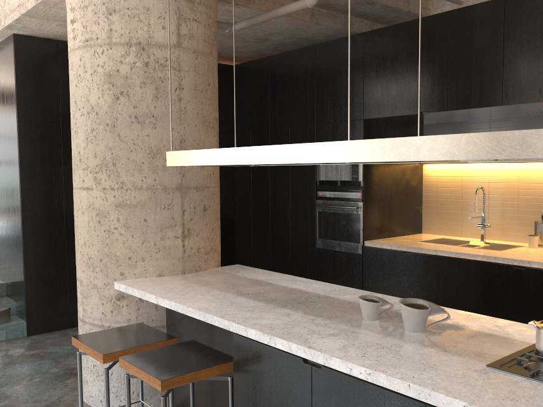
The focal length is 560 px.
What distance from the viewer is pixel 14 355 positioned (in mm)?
5135

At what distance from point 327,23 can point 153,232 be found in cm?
320

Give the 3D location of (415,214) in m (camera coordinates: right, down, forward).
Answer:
(1.60, 0.12, 6.17)

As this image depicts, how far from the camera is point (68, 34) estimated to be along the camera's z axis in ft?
13.0

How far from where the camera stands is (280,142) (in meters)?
6.54

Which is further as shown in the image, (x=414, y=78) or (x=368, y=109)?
(x=368, y=109)

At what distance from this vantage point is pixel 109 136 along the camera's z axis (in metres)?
3.75

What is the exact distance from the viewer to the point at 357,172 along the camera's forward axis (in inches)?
222

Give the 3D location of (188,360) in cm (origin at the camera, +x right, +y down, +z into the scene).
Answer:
(-43, 81, 286)

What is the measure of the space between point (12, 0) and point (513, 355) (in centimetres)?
498

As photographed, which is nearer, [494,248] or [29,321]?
[494,248]

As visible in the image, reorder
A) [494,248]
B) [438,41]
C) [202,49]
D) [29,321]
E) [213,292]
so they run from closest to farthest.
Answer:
[213,292] → [202,49] → [438,41] → [494,248] → [29,321]

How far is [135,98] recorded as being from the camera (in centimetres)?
372

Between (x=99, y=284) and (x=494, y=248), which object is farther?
(x=494, y=248)

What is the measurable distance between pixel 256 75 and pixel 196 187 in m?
3.25

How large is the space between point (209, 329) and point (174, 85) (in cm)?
164

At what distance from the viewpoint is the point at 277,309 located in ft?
9.44

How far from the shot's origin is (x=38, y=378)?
4.54 metres

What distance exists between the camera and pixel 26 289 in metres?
5.69

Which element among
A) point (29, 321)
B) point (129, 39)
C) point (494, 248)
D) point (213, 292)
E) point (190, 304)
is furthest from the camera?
point (29, 321)

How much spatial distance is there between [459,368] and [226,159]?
5.23 ft

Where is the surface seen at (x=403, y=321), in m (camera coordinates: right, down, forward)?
(0.59, 0.53, 2.46)

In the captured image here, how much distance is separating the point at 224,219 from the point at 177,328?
11.6 ft
